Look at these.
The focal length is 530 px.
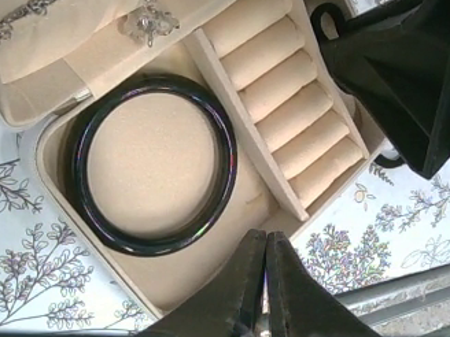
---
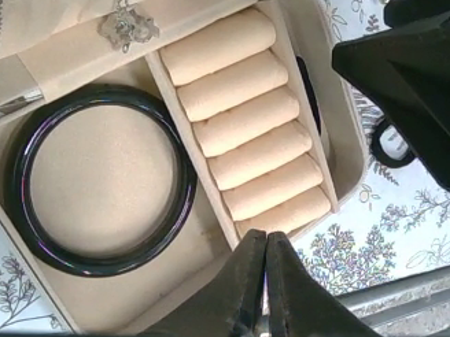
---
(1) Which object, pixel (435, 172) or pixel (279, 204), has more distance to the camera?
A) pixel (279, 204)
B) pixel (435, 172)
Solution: A
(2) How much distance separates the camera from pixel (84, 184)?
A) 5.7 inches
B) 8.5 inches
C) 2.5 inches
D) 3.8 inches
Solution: B
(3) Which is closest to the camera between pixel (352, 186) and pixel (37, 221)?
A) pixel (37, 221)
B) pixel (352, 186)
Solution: A
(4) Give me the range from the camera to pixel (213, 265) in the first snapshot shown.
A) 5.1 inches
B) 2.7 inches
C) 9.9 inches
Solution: C
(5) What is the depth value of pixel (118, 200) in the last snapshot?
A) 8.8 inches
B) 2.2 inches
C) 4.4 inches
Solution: A
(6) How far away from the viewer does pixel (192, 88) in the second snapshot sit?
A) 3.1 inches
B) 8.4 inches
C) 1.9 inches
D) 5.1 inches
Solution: B
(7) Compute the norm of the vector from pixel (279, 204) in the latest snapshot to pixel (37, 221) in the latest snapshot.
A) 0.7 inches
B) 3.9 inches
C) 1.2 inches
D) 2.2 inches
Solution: B
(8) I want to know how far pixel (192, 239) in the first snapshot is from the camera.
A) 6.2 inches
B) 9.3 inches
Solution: B
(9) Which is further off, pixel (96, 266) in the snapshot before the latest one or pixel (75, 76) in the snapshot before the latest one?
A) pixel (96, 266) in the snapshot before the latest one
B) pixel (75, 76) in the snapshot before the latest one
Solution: A
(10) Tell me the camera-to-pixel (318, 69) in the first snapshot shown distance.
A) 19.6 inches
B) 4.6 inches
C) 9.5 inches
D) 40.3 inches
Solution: C
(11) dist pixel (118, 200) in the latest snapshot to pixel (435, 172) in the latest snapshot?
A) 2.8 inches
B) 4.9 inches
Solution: B
